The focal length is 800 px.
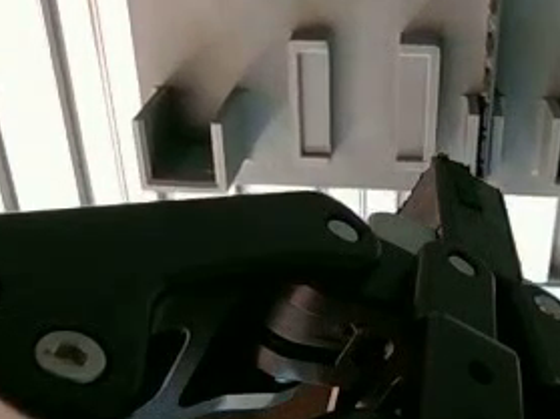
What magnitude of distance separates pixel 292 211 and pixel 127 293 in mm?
33

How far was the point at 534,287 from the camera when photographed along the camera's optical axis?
0.416 ft

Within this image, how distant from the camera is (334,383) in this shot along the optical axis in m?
0.115

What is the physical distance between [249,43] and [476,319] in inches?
10.42

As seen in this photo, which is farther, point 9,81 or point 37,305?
point 9,81

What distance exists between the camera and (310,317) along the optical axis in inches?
4.47

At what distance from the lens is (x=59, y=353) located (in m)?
0.079

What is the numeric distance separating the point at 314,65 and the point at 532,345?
0.251 m

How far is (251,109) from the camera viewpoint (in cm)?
37.3

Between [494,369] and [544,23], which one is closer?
[494,369]

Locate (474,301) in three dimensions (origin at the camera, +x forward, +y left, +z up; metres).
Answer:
(0.115, -0.029, -0.014)

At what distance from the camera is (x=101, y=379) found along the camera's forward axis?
78mm

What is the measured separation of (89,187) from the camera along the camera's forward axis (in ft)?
1.375

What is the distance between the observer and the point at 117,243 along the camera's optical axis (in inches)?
3.81

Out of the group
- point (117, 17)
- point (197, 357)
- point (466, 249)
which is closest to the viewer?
point (197, 357)

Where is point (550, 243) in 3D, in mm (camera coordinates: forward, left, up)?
(386, -136, -17)

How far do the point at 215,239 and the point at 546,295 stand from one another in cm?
5.7

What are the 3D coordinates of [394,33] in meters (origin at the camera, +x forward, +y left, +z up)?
(0.344, -0.050, 0.075)

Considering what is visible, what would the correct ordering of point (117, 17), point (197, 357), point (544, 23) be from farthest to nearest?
point (117, 17) > point (544, 23) > point (197, 357)

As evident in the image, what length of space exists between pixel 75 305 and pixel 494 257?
3.02 inches

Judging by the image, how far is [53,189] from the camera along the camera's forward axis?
418 millimetres

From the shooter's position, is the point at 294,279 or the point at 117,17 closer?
the point at 294,279

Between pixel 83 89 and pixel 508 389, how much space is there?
32.8 cm
